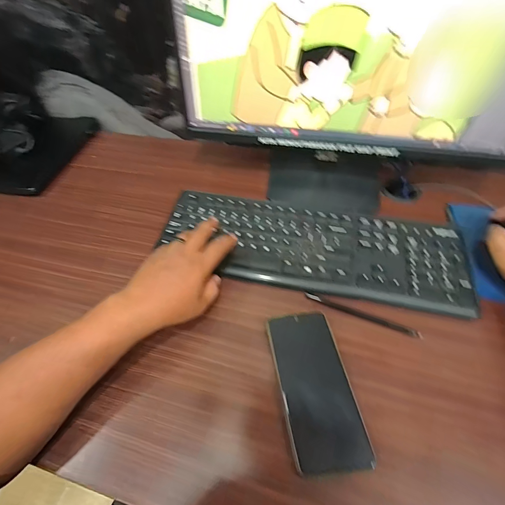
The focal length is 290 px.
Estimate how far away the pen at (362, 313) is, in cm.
37.2
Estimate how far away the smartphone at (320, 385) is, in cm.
31.7
